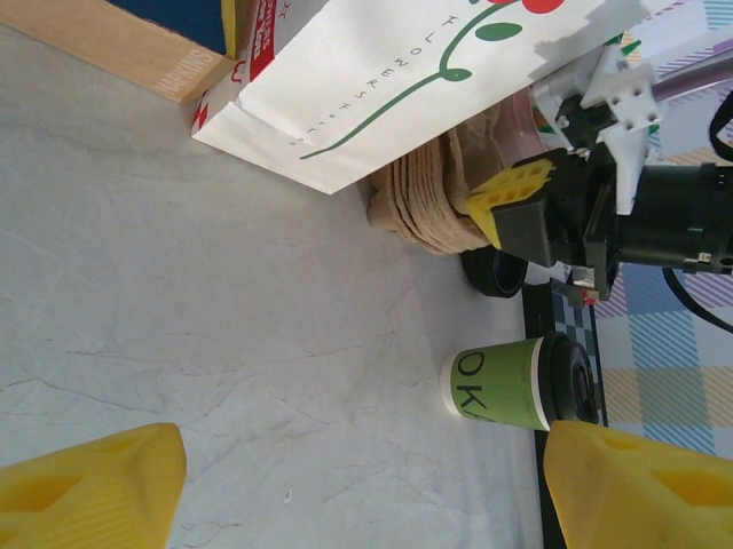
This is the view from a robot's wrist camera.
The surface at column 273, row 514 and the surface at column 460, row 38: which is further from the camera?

The farther one is the surface at column 273, row 514.

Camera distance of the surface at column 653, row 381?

The depth is 28 inches.

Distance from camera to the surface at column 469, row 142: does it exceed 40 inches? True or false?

False

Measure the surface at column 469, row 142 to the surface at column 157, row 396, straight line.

The distance is about 12 inches.

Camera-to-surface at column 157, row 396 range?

Around 9 inches.

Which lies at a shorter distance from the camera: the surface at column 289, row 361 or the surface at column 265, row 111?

It looks like the surface at column 265, row 111 is nearer.

